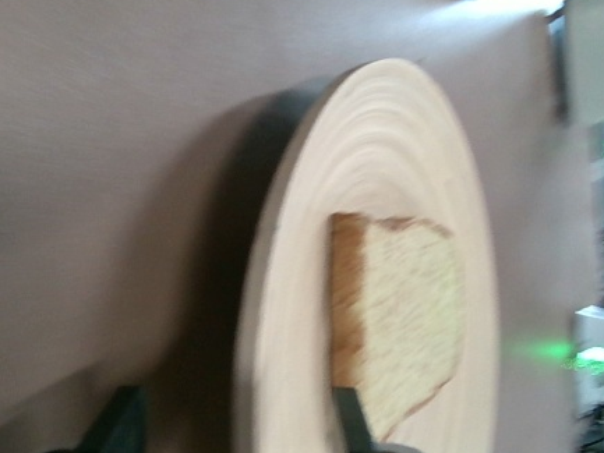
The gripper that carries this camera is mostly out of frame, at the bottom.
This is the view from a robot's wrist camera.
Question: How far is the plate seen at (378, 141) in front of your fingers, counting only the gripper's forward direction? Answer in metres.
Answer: around 0.128 metres

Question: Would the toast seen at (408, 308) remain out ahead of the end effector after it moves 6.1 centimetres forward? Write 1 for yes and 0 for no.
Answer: 1

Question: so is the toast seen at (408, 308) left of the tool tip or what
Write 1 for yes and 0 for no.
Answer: 0

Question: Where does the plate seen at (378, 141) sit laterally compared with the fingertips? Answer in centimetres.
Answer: right: 6.7 centimetres

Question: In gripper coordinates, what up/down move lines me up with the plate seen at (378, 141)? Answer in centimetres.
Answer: up: 9.8 centimetres

